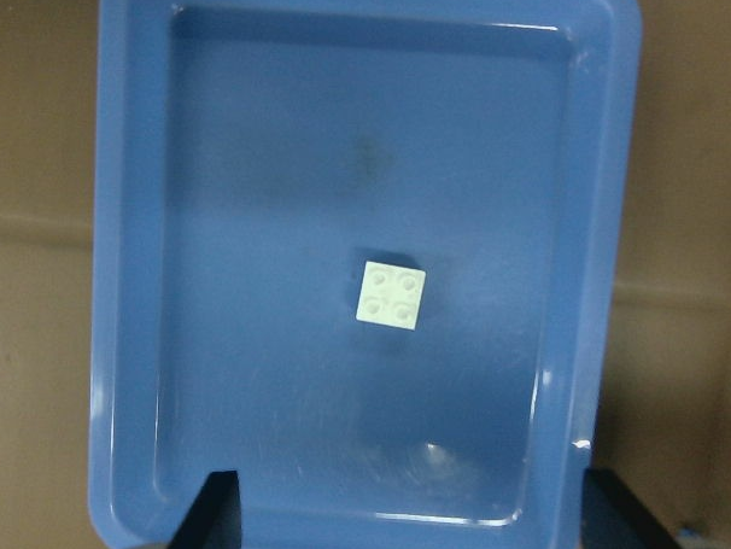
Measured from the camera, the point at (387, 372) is 33.7 centimetres away.
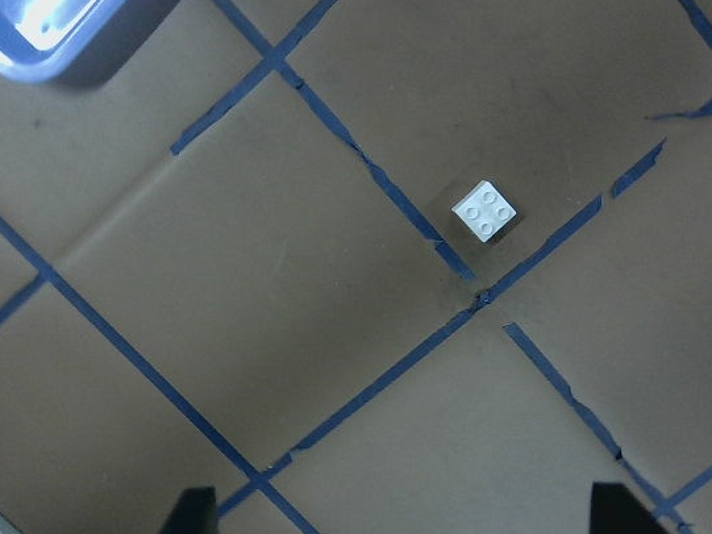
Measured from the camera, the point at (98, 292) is 47.4 centimetres away.
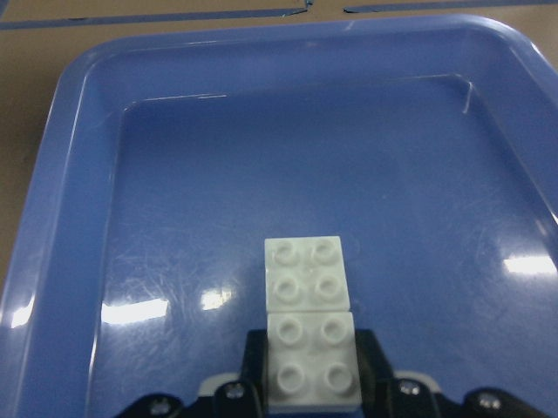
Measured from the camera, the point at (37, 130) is 23.5 centimetres away.
